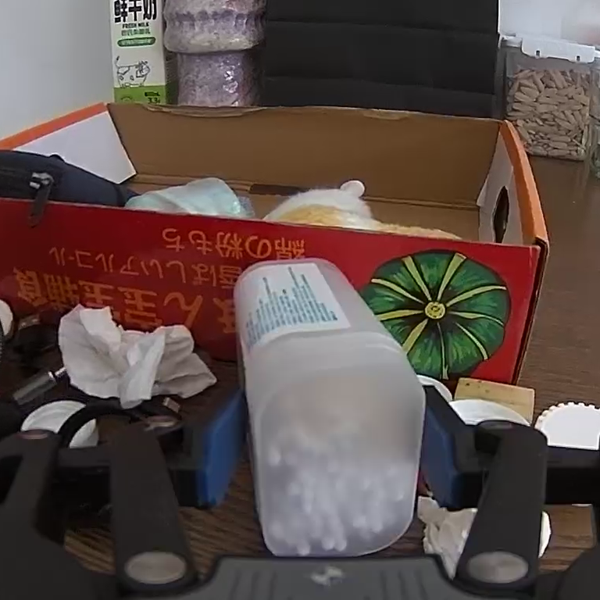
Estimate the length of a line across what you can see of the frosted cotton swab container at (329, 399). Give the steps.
Actual size ≈ 3.5 cm
Opposite edges: (248, 416), (424, 396)
Size in the image = √((424 - 248)² + (416 - 396)²) = 177 px
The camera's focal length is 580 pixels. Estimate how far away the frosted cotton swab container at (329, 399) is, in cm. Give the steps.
Depth = focal length × actual size / size in the image = 580 × 3.5 / 177 = 11.5 cm
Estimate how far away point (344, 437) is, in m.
0.110
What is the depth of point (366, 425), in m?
0.111
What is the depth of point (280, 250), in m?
0.216
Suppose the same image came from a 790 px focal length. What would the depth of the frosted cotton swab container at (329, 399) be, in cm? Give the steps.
Depth = focal length × actual size / size in the image = 790 × 3.5 / 177 = 15.6 cm
